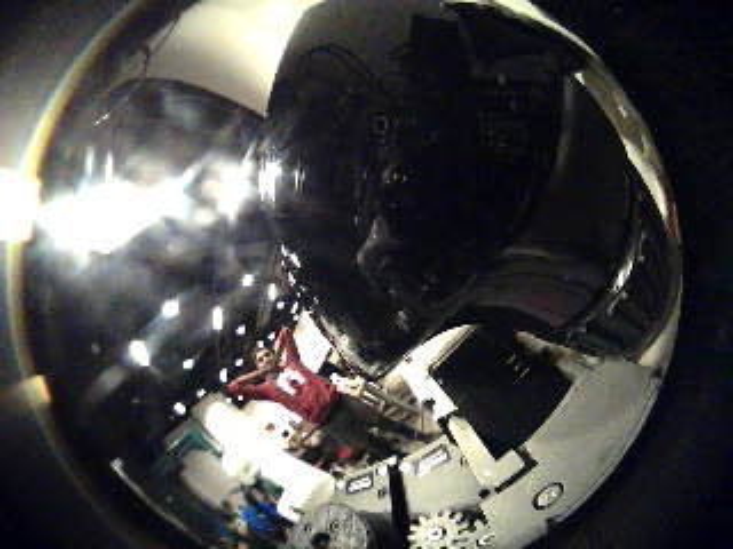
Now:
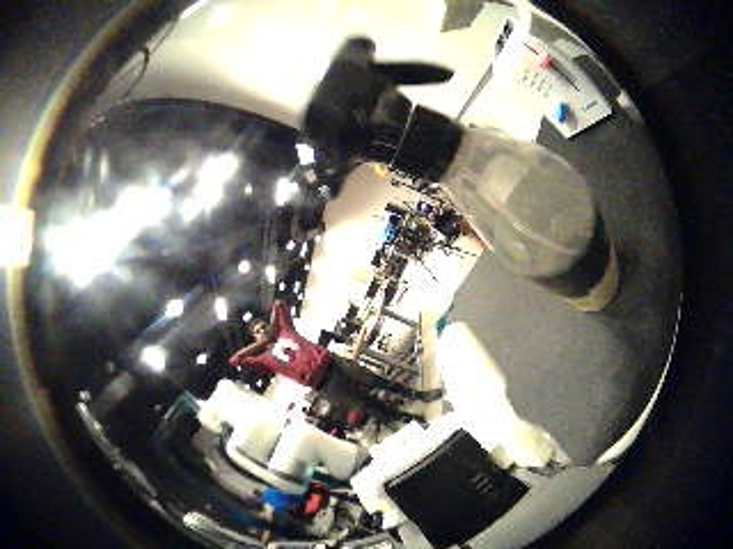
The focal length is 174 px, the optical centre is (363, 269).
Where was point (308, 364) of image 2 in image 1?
[315, 400]
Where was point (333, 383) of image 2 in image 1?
[339, 421]
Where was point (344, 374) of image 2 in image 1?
[352, 413]
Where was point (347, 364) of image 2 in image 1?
[354, 403]
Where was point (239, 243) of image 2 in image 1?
[246, 255]
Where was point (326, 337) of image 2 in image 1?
[329, 369]
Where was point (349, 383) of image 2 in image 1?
[355, 422]
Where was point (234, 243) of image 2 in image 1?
[242, 254]
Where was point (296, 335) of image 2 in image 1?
[302, 367]
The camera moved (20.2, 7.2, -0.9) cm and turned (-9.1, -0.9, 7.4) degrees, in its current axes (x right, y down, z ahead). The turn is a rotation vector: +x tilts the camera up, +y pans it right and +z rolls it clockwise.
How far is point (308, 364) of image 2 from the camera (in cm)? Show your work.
In image 1: (315, 400)
Lens distortion: too large to triangulate
Depth by eye ~ 115.6 cm
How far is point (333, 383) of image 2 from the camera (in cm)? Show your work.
In image 1: (339, 421)
Lens distortion: too large to triangulate
Depth by eye ~ 115.0 cm
